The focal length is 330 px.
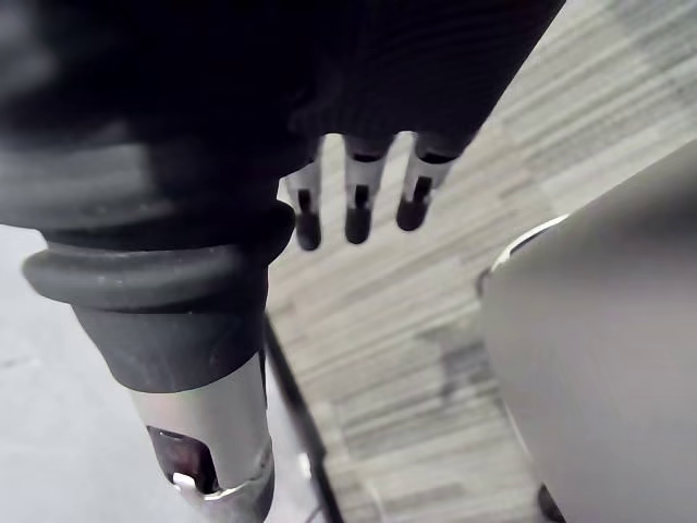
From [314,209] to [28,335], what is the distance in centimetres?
37.5

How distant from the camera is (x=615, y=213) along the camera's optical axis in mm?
159

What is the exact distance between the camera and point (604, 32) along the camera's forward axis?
48.1cm

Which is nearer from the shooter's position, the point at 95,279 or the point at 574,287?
the point at 95,279

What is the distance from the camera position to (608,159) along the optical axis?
0.475 m

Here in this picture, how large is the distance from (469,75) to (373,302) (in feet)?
1.786

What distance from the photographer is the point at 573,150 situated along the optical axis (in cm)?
49.2

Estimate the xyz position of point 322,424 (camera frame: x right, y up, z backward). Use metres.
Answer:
(-0.033, -0.290, -0.643)

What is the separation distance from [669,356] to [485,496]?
1.713ft

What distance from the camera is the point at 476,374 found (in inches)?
21.15

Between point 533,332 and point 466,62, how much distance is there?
15.9 cm

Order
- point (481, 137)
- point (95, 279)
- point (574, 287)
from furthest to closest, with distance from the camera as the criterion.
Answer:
point (481, 137)
point (574, 287)
point (95, 279)

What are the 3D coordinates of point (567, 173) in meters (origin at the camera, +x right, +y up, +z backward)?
(0.342, 0.153, -0.493)

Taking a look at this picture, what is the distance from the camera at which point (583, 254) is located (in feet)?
0.538

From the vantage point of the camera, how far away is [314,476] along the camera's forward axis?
24.07 inches

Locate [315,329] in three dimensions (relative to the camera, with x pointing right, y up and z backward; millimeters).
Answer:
(-49, -107, -653)

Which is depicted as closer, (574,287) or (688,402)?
(688,402)

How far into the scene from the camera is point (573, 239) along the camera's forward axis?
0.174m

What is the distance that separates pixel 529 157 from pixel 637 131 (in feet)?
0.456

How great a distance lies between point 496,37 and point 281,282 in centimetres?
64.4

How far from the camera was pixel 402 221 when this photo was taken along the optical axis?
187 millimetres

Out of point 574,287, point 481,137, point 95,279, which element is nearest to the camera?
point 95,279
